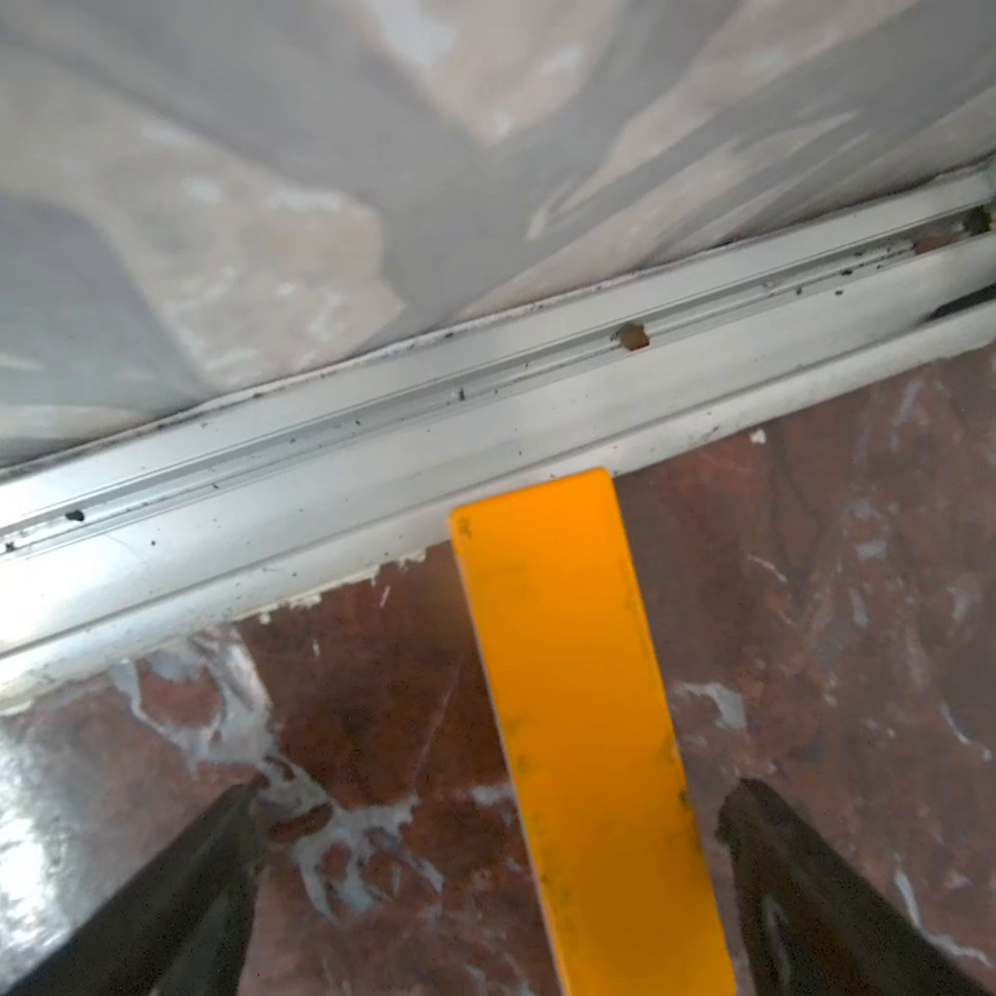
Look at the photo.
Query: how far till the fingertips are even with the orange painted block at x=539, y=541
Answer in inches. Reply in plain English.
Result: About 0.7 inches along the axis.
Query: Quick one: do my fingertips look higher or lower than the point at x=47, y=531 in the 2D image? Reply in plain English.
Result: The fingertips are lower in the 2D image.
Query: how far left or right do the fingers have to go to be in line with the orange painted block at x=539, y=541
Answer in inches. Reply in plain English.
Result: It comes to 0.3 inches right.
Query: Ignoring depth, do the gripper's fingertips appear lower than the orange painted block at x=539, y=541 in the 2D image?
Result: Yes.
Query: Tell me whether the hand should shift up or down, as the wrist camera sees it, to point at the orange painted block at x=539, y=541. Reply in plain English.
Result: Up, in its own frame.
